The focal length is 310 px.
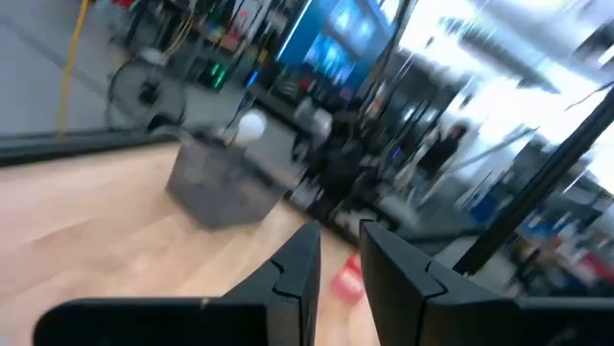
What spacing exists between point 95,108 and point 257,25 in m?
2.761

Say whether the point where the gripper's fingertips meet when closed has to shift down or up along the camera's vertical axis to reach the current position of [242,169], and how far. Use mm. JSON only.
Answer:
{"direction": "up", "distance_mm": 33}

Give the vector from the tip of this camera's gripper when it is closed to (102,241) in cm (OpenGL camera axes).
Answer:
(-25.1, -5.7, -24.9)

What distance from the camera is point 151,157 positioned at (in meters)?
0.584

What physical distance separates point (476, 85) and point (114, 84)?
384.9 centimetres

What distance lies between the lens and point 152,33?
13.688 feet

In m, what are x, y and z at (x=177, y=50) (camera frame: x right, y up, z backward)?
(-1.821, 1.739, -4.276)

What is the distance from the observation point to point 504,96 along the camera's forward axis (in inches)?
148.36

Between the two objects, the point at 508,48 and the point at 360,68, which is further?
the point at 508,48

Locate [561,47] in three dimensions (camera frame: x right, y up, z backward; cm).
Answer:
(288.5, 146.8, -351.5)

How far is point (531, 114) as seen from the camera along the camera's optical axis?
12.306 ft

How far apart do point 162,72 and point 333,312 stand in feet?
8.214

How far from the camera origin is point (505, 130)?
12.624 ft

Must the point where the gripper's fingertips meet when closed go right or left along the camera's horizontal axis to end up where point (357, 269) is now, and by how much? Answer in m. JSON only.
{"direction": "right", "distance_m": 0.089}

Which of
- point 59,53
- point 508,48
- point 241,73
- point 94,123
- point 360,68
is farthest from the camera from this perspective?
point 241,73

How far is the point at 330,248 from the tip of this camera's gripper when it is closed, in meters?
0.606

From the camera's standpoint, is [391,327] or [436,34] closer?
[391,327]

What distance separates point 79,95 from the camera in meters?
2.473

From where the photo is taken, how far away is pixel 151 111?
95.09 inches

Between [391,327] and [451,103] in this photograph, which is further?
[451,103]

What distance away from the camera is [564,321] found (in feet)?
0.116

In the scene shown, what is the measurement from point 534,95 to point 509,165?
0.895 meters

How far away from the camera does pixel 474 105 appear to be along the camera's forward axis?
3.838 m

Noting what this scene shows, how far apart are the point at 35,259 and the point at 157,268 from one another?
0.378 ft

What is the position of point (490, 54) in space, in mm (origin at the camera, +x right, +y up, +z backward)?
(2197, 1474, -3730)

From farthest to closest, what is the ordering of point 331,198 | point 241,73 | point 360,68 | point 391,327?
point 241,73 → point 360,68 → point 331,198 → point 391,327

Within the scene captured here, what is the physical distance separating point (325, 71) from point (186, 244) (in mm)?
997
